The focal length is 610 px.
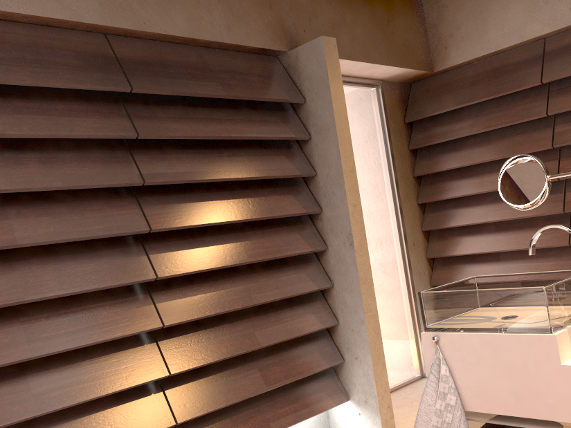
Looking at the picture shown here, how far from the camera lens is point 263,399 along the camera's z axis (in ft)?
9.16

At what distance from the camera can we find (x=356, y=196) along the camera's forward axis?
9.92 ft

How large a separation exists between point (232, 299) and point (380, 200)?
1.63 metres

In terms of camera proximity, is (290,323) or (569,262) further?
(569,262)

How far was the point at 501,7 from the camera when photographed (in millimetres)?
3728

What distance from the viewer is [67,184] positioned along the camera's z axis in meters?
2.23

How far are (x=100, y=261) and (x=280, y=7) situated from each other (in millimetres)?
1669

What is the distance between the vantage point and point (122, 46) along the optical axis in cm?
259

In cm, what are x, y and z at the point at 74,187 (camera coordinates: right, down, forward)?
(-77, -10, 225)

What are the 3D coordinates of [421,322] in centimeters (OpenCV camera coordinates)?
(90, 72, 407)

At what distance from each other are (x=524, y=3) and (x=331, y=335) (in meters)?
2.28

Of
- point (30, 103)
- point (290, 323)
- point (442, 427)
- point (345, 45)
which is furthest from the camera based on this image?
point (345, 45)

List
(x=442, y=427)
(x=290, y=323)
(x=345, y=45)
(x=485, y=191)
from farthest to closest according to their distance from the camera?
1. (x=485, y=191)
2. (x=345, y=45)
3. (x=290, y=323)
4. (x=442, y=427)

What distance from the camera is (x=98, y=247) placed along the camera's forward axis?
7.75 feet

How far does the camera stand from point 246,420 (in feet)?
8.78

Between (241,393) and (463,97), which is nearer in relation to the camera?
(241,393)

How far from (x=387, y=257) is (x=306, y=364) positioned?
4.14ft

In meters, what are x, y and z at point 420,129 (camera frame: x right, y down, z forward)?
(0.93, -0.58, 4.21)

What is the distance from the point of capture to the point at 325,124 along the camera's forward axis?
304 centimetres

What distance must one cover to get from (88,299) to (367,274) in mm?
1328

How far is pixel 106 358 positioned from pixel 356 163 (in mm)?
2114

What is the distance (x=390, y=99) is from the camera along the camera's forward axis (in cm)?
417

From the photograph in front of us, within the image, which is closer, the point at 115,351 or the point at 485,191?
the point at 115,351
